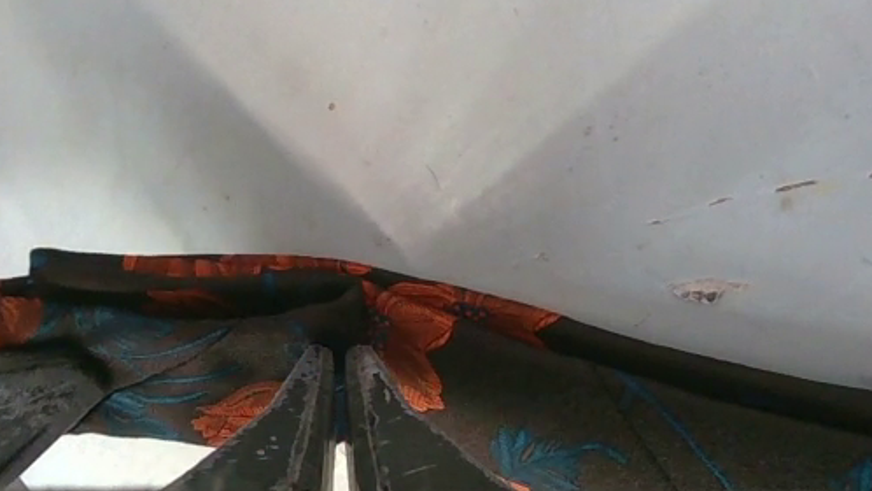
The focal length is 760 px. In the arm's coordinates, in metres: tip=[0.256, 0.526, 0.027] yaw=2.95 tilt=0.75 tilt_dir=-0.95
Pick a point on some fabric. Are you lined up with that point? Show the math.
Fabric: at (589, 411)
Going straight down, the gripper lands at: (377, 328)
Gap right in the picture ≈ 0.048 m
Gap up in the picture ≈ 0.001 m
Picture right, in the arm's axes = (cos(yaw), sin(yaw)) = (cos(2.95), sin(2.95)) = (-0.982, 0.190)
Picture up, in the arm's axes = (-sin(yaw), cos(yaw)) = (-0.190, -0.982)
Move = gap right × picture right + gap up × picture up = 0.048 × (-0.982, 0.190) + 0.001 × (-0.190, -0.982) = (-0.047, 0.008) m
Target = tip + move = (0.256, 0.526) + (-0.047, 0.008) = (0.209, 0.534) m
Distance to move = √((-0.047)² + 0.008²) = 0.048 m
Lined up (within 0.02 m)? 0.048 ≥ 0.02, so no
